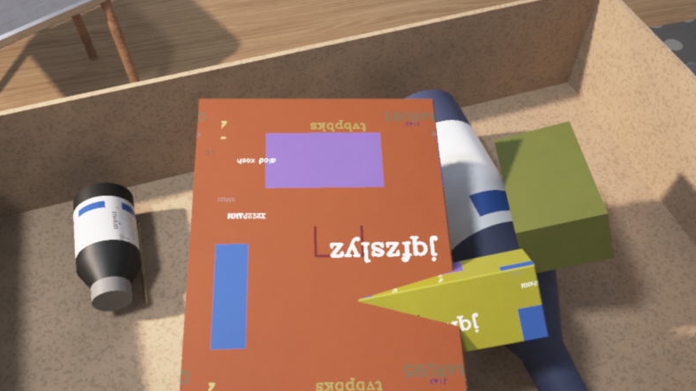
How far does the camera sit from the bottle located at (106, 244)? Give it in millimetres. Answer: About 484mm from the camera.
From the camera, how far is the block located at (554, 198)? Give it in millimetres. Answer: Maybe 412mm.
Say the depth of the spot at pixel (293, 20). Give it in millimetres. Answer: Maybe 2168mm.
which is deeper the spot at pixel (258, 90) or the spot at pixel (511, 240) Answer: The spot at pixel (258, 90) is more distant.
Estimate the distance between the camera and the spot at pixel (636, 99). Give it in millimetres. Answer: It's roughly 563mm from the lens.
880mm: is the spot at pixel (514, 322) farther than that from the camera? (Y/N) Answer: N.
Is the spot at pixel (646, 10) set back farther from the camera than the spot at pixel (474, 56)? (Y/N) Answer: Y.
